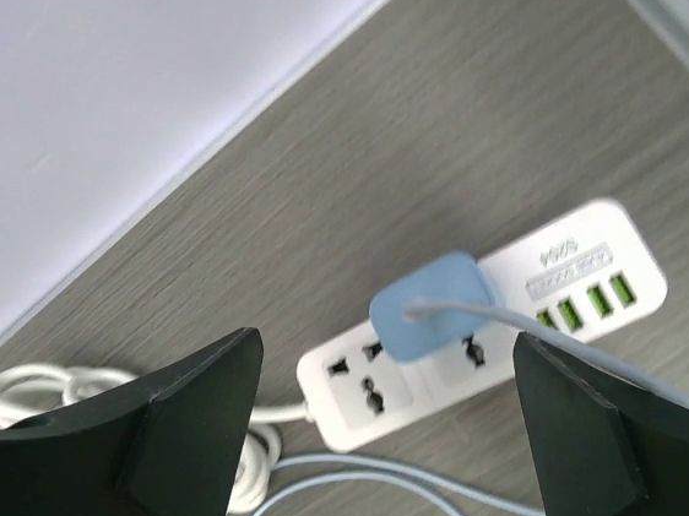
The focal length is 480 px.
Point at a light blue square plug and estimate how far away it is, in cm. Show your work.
Position in the image: (454, 276)
Edge pixels: (414, 272), (450, 342)
Size in the image = √((450 − 414)² + (342 − 272)²) = 79 px
Physical size ≈ 2.7 cm
Depth = focal length × physical size ÷ size in the image = 480 × 2.7 ÷ 79 = 16.4 cm
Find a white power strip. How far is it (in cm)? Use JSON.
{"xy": [584, 275], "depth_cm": 19.1}
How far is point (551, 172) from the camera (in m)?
0.223
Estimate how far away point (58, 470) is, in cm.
6.2
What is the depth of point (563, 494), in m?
0.107
